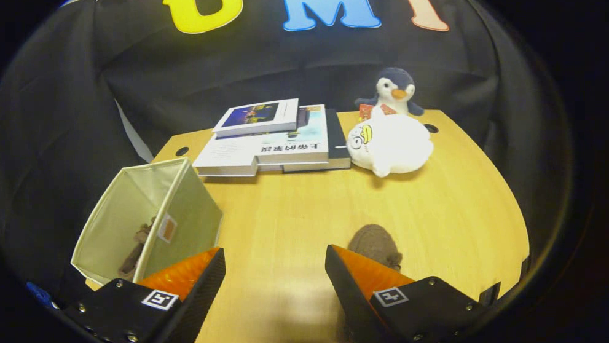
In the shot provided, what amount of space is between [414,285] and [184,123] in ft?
3.266

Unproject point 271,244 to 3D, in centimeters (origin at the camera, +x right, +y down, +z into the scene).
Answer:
(-5.7, 15.7, 34.9)

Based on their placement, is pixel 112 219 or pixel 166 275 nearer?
pixel 166 275

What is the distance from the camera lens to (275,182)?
1.535 feet

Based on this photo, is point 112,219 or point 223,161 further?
point 223,161

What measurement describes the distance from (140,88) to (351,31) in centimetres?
94.2

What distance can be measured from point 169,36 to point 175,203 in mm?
790

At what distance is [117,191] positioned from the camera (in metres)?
0.277

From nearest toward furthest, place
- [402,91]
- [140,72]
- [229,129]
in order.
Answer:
[402,91] → [229,129] → [140,72]

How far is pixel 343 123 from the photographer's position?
641 millimetres

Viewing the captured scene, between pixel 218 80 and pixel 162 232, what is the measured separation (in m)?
0.702

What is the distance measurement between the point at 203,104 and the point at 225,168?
0.504 meters

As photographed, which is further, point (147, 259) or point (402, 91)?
point (402, 91)

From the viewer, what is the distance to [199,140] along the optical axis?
2.241ft

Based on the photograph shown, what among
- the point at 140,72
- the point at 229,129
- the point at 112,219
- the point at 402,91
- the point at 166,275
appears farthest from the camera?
the point at 140,72

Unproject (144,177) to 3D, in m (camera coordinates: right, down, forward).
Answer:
(-0.319, 0.015, 0.312)

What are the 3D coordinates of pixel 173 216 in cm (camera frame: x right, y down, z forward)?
(-18.4, 7.4, 23.7)

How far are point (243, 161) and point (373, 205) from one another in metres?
0.296

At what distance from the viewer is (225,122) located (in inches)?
21.35

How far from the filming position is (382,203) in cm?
38.2

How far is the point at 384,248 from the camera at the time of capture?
0.839ft

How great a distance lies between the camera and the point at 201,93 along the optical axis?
69.7cm

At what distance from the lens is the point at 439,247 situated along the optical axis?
283 millimetres
